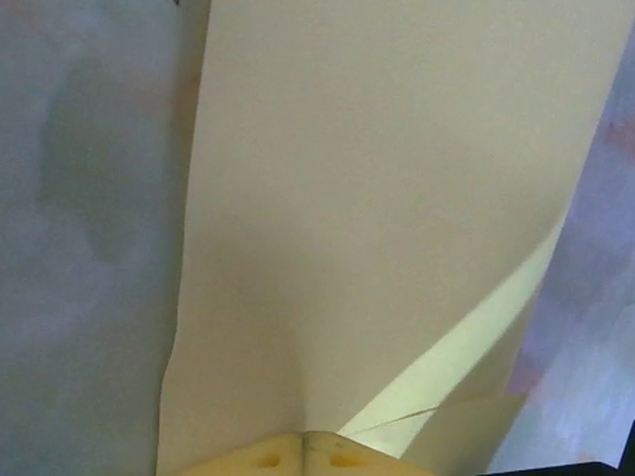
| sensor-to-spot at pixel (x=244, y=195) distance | 7.2 centimeters. |
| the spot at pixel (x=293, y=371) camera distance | 8.7 centimeters. |
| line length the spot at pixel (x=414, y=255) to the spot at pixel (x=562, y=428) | 14.7 centimeters. |
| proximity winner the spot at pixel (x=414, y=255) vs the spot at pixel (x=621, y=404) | The spot at pixel (x=414, y=255). |
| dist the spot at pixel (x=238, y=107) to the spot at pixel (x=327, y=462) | 5.0 centimeters. |
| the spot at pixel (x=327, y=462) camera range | 7.8 centimeters. |
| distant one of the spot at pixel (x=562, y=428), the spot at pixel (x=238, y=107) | The spot at pixel (x=562, y=428). |
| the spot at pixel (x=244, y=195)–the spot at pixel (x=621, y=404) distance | 27.4 centimeters. |
